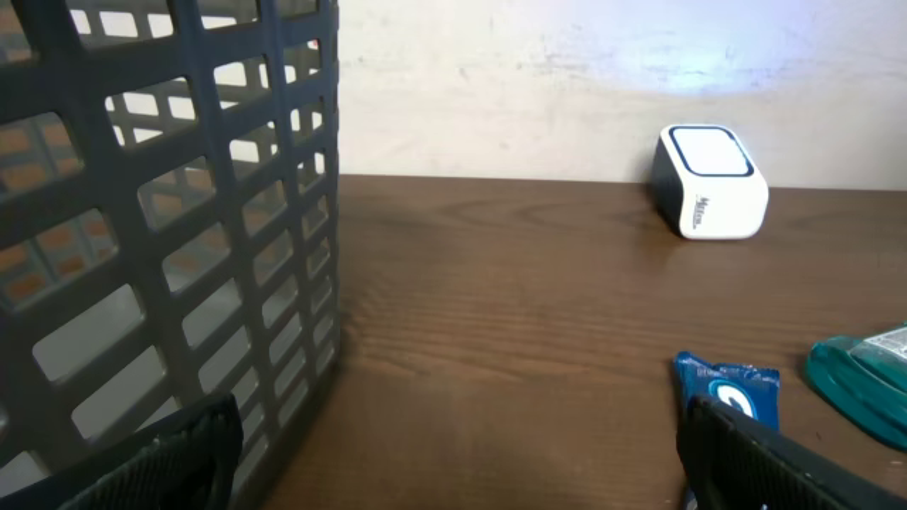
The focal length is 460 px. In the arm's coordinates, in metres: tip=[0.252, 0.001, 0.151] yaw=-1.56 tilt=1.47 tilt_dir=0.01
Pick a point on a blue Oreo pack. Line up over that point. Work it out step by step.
Blue Oreo pack: at (730, 390)
Spot straight below the gripper: below the picture
Gap right in the picture ≈ 0.169 m
Gap up in the picture ≈ 0.130 m
Picture right, in the arm's axes = (cos(yaw), sin(yaw)) = (cos(-1.56), sin(-1.56)) = (0.011, -1.000)
Picture up, in the arm's axes = (-sin(yaw), cos(yaw)) = (1.000, 0.011)
Move = gap right * picture right + gap up * picture up = 0.169 * (0.011, -1.000) + 0.130 * (1.000, 0.011) = (0.132, -0.168) m
New position = tip + move = (0.252, 0.001) + (0.132, -0.168) = (0.384, -0.167) m
Distance to move = sqrt(0.132^2 + (-0.168)^2) = 0.214 m
Already lined up (within 0.02 m)? 0.214 >= 0.02, so no
